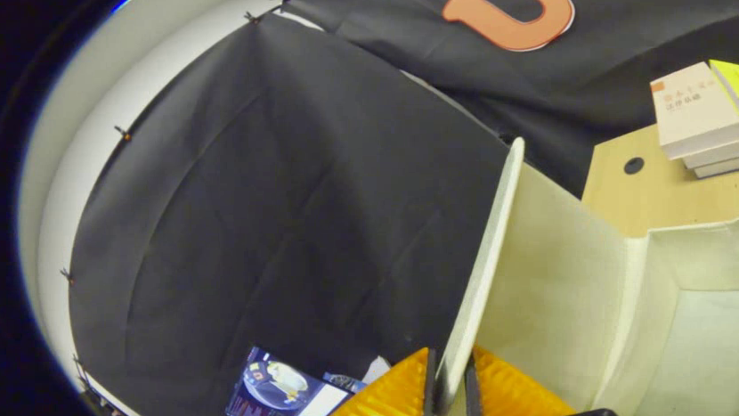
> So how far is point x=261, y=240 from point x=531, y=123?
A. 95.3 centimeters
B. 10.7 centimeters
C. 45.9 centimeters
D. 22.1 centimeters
A
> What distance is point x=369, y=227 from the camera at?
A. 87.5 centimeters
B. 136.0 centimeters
A
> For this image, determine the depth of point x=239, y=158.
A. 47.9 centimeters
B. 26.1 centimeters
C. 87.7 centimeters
C
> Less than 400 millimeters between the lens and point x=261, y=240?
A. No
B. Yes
A
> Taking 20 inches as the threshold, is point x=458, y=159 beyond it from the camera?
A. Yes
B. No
A
